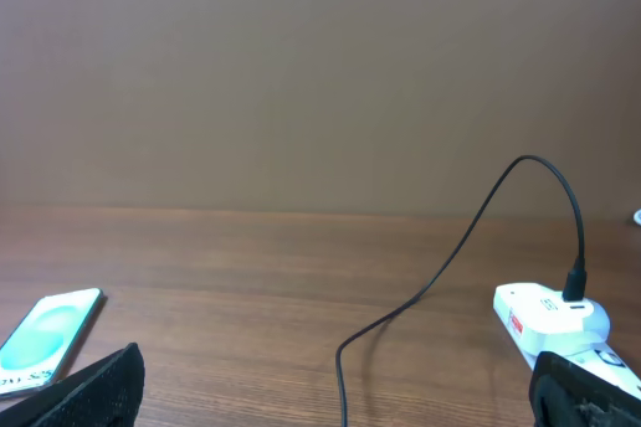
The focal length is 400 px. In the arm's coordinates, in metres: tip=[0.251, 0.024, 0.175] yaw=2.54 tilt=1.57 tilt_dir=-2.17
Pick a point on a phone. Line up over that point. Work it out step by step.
Phone: pixel (22, 368)
Going straight down, the gripper lands: below the picture
Offset right in the picture ≈ -0.285 m
Offset up in the picture ≈ 0.190 m
Picture right, in the arm's axes = (cos(yaw), sin(yaw)) = (cos(2.54), sin(2.54)) = (-0.824, 0.566)
Picture up, in the arm's axes = (-sin(yaw), cos(yaw)) = (-0.566, -0.824)
Move = offset right · picture right + offset up · picture up = -0.285 · (-0.824, 0.566) + 0.190 · (-0.566, -0.824) = (0.127, -0.318) m
Target = tip + move = (0.251, 0.024) + (0.127, -0.318) = (0.378, -0.294) m
Distance to move = √(0.127² + (-0.318)²) = 0.342 m
Lined up already (within 0.02 m)? 0.342 ≥ 0.02, so no
